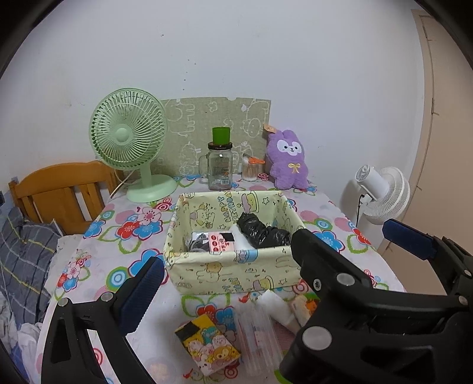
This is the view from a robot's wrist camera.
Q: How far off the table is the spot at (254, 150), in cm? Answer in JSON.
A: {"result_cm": 8.6}
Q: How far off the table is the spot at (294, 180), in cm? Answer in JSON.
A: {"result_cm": 3.3}
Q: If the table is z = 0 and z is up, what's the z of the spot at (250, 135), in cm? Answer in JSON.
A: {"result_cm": 14.2}
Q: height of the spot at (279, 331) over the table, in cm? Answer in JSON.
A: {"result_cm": 0.0}
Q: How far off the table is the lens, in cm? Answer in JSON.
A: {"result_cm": 25.4}
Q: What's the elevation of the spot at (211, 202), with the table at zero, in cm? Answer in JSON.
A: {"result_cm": 8.2}
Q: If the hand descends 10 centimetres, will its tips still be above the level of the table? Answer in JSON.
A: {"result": true}
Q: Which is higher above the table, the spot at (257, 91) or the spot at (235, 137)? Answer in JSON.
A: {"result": "spot at (257, 91)"}
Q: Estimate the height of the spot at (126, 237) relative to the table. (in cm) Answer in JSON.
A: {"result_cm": 0.0}
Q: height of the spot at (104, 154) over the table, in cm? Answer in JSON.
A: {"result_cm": 16.8}
